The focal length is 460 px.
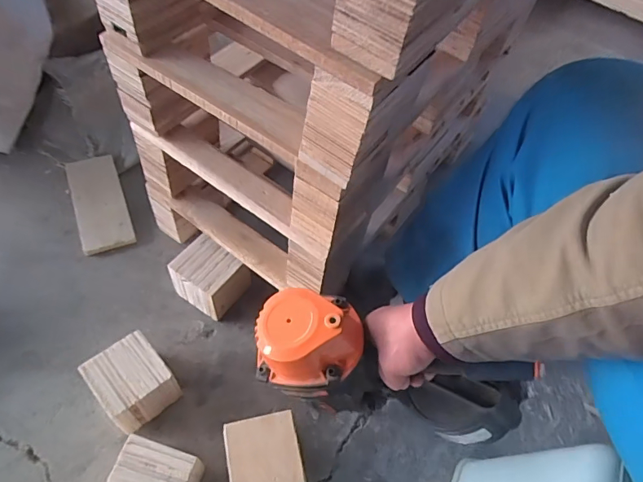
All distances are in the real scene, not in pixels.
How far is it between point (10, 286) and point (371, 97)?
741 millimetres

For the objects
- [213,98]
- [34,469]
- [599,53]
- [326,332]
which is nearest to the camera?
[326,332]

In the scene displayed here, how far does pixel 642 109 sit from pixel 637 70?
0.129 ft

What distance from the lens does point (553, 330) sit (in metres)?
0.35

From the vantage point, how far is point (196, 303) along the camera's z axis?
0.78 m

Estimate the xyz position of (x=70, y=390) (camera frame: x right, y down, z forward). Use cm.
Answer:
(-38.3, 22.8, 69.7)

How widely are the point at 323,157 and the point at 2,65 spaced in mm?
762

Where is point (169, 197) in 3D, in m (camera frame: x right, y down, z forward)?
(-0.249, -0.071, 0.745)

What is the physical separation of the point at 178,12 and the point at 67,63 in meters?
0.61

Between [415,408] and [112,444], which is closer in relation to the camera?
[415,408]

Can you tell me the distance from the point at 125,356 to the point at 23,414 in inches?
7.67

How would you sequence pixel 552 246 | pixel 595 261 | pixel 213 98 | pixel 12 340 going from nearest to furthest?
pixel 595 261
pixel 552 246
pixel 213 98
pixel 12 340

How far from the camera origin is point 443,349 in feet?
1.41

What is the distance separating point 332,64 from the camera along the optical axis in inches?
14.17

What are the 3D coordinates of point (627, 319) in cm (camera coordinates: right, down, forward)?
(20.7, 5.3, 30.7)

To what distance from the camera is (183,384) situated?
71.7 centimetres

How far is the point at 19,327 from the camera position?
29.01 inches

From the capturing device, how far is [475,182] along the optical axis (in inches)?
21.52

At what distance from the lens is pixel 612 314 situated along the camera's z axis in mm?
314

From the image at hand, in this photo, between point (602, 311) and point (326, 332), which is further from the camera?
point (326, 332)

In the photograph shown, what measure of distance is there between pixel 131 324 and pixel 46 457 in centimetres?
21.5

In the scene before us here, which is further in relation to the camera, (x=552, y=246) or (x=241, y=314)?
(x=241, y=314)

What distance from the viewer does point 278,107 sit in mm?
507
